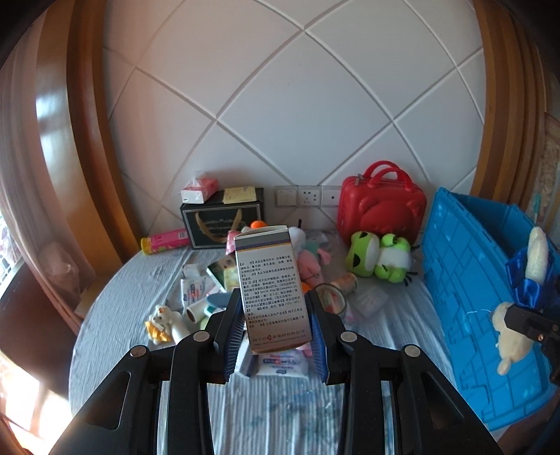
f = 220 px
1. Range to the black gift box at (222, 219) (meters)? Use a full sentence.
The z-distance from the camera to the black gift box at (222, 219) is 0.697 meters.
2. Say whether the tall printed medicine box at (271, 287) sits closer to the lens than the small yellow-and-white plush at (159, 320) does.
yes
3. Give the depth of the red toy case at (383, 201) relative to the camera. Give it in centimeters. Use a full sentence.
The red toy case at (383, 201) lies at roughly 59.9 centimeters from the camera.
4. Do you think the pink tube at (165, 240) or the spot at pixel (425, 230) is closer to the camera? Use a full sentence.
The pink tube at (165, 240) and the spot at pixel (425, 230) differ in depth, and the closer of them is the spot at pixel (425, 230).
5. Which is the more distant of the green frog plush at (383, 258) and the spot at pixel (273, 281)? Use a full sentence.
Measured from the camera, the farther of the green frog plush at (383, 258) and the spot at pixel (273, 281) is the green frog plush at (383, 258).
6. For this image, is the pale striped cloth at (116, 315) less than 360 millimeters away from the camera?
no
